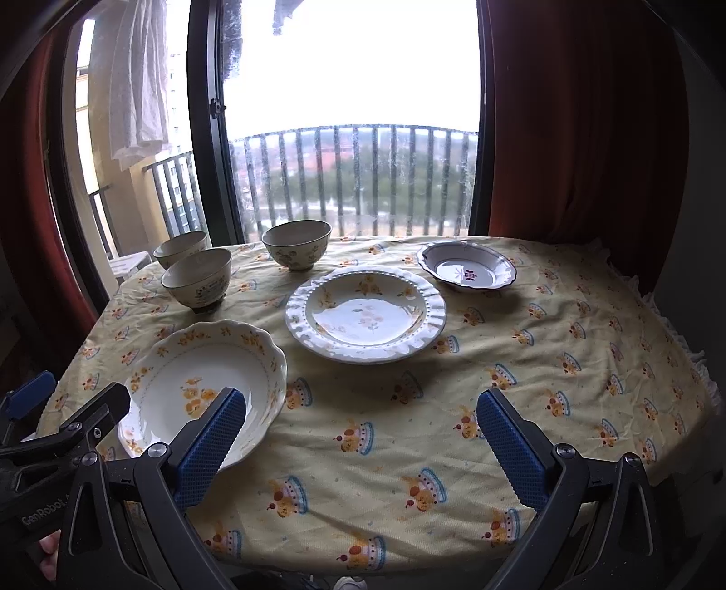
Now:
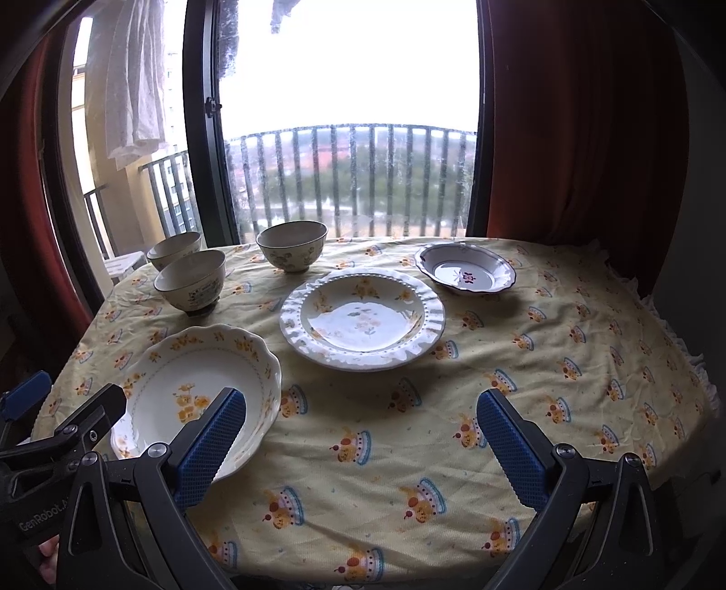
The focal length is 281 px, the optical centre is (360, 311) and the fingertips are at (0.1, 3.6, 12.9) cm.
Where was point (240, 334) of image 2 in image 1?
[246, 329]
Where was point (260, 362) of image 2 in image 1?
[266, 356]
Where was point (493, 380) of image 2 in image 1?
[494, 373]
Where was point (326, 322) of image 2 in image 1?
[330, 317]
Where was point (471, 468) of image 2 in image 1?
[472, 458]
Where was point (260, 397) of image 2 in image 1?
[266, 389]
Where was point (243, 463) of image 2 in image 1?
[249, 452]
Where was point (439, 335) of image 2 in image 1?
[440, 330]
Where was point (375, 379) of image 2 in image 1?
[378, 372]
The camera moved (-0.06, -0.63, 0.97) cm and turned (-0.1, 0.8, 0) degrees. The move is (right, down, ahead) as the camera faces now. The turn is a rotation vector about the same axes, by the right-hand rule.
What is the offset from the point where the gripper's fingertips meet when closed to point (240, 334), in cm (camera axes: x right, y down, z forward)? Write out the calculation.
Match in image 1: (246, 329)
Lens distortion: small
Corrected for the turn = (246, 329) rotated by (0.1, -0.8, 0) degrees = (241, 329)
Shift in y = 329 - 334 = -5 px, too small to triangulate
Estimated depth ≈ 31.3 cm
Right of the camera ≈ -14.4 cm
Down from the camera ≈ 2.7 cm
Offset = (right, down, depth) - fingertips = (-14.4, 2.7, 31.3) - (0.1, 3.6, 12.9) = (-14.5, -0.9, 18.4) cm
Between the fingers? no
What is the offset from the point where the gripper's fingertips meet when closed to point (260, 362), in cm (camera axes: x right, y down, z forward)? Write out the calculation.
Match in image 1: (266, 356)
Lens distortion: small
Corrected for the turn = (266, 356) rotated by (0.1, -0.8, 0) degrees = (262, 356)
Shift in y = 356 - 362 = -6 px, too small to triangulate
Estimated depth ≈ 28.9 cm
Right of the camera ≈ -10.9 cm
Down from the camera ≈ 5.6 cm
Offset = (right, down, depth) - fingertips = (-10.9, 5.6, 28.9) - (0.1, 3.6, 12.9) = (-11.0, 2.0, 16.0) cm
Between the fingers? no
